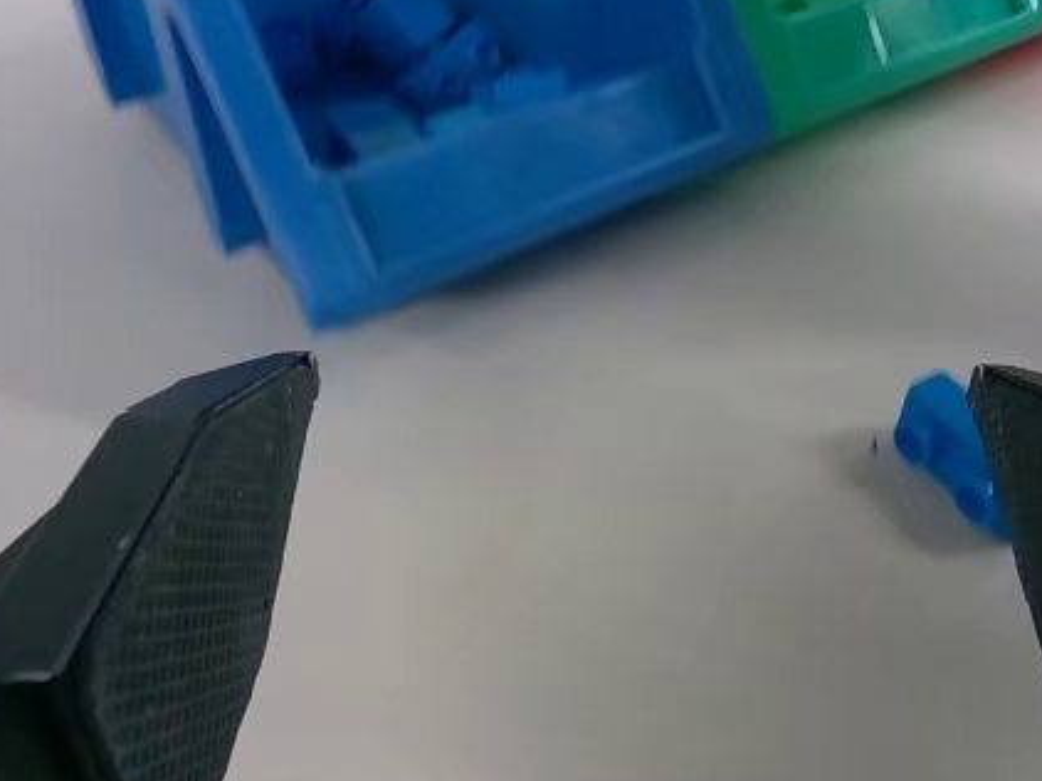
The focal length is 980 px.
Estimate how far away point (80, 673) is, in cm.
5.7
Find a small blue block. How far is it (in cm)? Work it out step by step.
Pixel: (371, 129)
Endpoints: (332, 135), (409, 116)
Span in the image = √((409 − 332)² + (135 − 116)²) = 79 px
Physical span ≈ 2.3 cm
Distance from the camera = focal length × physical span / span in the image = 980 × 2.3 / 79 = 28.5 cm
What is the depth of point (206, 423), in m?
0.075
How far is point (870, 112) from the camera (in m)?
0.309
